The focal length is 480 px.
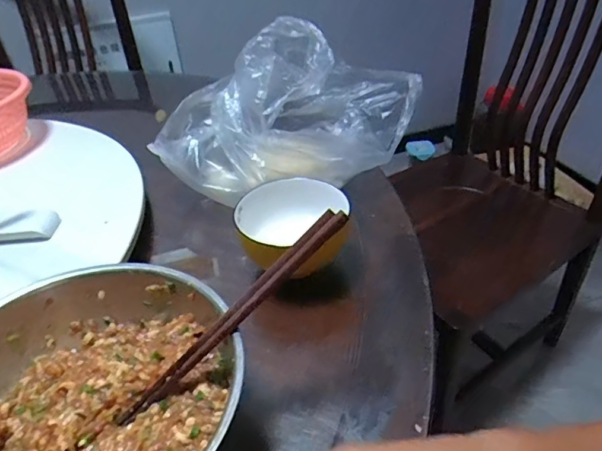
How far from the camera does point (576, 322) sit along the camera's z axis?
135.0 cm

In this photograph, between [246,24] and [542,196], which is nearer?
[542,196]

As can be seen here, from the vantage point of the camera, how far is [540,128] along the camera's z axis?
1.88 m

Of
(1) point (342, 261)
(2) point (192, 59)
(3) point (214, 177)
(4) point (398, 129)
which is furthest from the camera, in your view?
(2) point (192, 59)

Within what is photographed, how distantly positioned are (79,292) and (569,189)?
1.93m

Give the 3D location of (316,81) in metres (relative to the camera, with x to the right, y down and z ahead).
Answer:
(0.017, -0.154, 0.509)

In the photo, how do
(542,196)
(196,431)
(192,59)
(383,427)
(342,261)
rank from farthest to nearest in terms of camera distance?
(192,59), (542,196), (342,261), (383,427), (196,431)

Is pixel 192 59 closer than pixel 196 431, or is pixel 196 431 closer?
pixel 196 431

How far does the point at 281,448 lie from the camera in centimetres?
35.2

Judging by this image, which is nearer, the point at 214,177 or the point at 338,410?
the point at 338,410

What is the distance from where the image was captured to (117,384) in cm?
35.6

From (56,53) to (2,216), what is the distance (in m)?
1.01

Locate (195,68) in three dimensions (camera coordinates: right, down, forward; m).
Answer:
(-0.346, -0.516, 1.563)

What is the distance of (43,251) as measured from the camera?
0.51 metres

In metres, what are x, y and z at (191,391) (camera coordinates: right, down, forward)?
(-0.080, 0.121, 0.347)

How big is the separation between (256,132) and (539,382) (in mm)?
1106

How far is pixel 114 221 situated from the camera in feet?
1.76

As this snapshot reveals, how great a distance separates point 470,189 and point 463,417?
573 millimetres

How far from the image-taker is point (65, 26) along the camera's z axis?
1.31m

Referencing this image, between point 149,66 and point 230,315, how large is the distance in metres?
1.47

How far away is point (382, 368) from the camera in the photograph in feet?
1.31

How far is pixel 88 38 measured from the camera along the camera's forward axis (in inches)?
52.30

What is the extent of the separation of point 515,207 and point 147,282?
3.313ft
